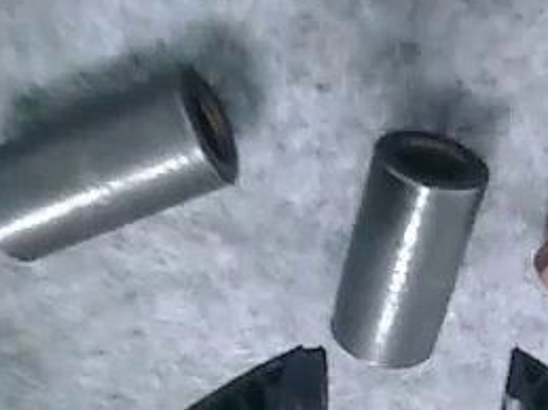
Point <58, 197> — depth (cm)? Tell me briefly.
About 13.9 cm.
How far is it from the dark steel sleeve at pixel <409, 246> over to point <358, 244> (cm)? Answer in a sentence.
They're about 0.9 cm apart.
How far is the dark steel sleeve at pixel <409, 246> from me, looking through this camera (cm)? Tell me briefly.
Looks like 14.0 cm.
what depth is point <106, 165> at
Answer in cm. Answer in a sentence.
I'd say 13.6 cm.
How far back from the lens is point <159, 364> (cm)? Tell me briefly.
Looks like 17.5 cm.
